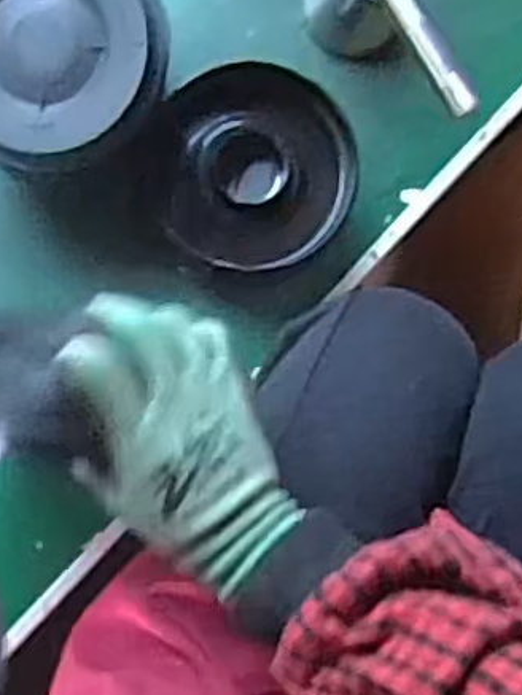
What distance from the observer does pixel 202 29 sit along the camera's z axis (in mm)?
622

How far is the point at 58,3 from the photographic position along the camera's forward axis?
1.616ft

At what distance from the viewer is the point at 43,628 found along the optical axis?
544mm

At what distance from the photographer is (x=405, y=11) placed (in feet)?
1.897

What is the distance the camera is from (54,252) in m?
0.578

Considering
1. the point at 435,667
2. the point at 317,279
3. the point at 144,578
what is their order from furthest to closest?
the point at 317,279, the point at 144,578, the point at 435,667

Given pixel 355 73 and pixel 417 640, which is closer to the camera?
pixel 417 640

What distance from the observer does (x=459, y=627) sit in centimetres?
38.7

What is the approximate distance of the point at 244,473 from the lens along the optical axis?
17.22 inches

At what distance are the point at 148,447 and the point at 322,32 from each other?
1.083 feet

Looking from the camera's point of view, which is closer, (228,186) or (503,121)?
(228,186)

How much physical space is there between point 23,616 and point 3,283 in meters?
0.201

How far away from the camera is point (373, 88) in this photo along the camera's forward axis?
2.061 ft

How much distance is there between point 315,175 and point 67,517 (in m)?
0.253

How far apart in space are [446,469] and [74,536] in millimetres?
221

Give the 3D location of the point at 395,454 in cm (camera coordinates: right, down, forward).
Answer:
(7.5, 6.1, 55.1)

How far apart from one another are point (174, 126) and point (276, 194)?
0.072 meters

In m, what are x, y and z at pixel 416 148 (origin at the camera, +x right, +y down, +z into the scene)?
(0.096, -0.124, 0.628)

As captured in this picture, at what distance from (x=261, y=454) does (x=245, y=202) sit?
180 mm

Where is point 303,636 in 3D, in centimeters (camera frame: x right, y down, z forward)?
(1.8, 12.2, 40.0)

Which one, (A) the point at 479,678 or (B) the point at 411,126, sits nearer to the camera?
(A) the point at 479,678

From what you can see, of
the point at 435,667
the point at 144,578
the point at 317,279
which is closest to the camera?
the point at 435,667

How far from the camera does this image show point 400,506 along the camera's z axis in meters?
0.545
